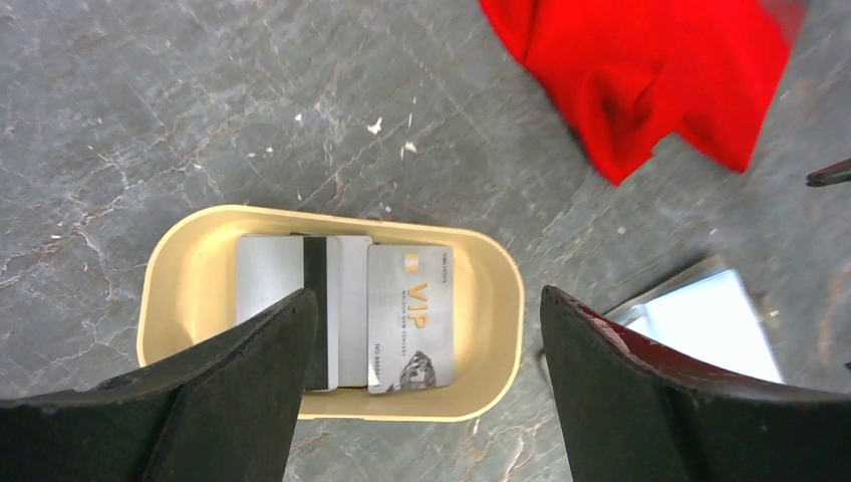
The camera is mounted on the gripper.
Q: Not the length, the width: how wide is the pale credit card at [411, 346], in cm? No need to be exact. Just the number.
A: 5
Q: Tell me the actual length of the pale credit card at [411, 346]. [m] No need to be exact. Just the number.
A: 0.08
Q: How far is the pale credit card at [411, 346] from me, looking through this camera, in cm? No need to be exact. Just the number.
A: 26
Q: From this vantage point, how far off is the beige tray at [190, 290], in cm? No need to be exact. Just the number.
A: 24
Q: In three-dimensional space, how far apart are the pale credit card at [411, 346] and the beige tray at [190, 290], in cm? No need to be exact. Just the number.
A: 13
